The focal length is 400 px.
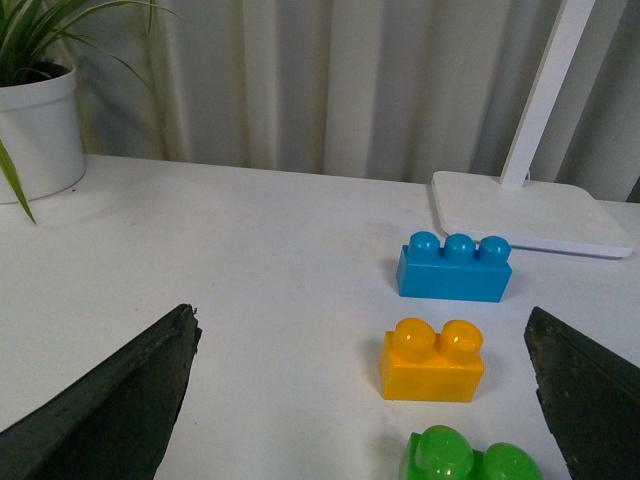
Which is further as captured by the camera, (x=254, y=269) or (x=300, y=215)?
(x=300, y=215)

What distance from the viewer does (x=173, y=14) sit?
534 mm

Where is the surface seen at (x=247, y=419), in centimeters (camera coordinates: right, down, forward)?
(-4.8, 11.6, 26.6)

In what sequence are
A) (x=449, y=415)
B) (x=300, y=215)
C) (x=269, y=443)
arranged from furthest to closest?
1. (x=300, y=215)
2. (x=449, y=415)
3. (x=269, y=443)

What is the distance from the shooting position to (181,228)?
456mm

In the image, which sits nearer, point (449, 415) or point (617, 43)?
point (449, 415)

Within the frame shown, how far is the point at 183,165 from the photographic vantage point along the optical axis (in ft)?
1.951

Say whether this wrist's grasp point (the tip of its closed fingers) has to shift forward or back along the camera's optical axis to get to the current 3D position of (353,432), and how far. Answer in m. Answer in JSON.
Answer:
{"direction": "forward", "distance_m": 0.161}

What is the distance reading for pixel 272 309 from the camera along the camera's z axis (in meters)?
0.355

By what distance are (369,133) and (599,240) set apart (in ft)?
1.097

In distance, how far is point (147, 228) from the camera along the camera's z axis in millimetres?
451

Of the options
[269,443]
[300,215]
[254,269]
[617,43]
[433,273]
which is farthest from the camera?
[617,43]

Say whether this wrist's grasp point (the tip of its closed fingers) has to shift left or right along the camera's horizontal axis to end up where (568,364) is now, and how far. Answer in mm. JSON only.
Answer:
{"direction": "right", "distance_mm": 42}

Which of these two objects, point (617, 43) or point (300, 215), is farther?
point (617, 43)

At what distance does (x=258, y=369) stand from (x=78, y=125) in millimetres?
416

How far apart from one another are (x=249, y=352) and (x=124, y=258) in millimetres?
182

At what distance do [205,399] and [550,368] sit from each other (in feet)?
0.797

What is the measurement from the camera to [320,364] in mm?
308

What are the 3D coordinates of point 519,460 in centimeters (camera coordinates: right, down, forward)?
(10.1, 10.8, 19.9)

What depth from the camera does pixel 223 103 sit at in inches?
25.01

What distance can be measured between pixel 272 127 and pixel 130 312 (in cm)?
37.3

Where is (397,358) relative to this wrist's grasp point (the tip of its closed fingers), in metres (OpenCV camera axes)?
(0.042, 0.057, 0.166)

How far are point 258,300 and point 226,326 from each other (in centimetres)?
4.0

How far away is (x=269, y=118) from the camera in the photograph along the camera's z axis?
61.0cm

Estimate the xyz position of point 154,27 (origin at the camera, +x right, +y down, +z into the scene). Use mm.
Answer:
(-234, -309, 561)

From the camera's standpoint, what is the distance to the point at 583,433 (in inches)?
3.17

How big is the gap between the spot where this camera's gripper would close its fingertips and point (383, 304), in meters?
0.274
